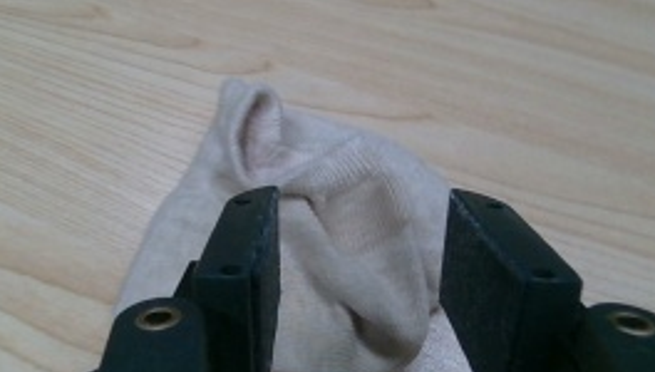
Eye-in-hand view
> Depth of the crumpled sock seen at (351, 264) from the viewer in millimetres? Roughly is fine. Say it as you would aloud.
One hundred forty-four millimetres
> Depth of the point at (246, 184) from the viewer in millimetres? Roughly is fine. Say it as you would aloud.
One hundred fifty-six millimetres
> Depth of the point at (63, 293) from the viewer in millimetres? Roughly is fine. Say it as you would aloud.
One hundred fifty-seven millimetres
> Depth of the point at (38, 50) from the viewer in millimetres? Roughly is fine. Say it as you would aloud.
Two hundred nineteen millimetres
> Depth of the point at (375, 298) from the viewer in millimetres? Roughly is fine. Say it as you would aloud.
One hundred thirty-seven millimetres
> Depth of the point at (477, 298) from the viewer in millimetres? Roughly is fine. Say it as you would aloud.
Eighty-nine millimetres
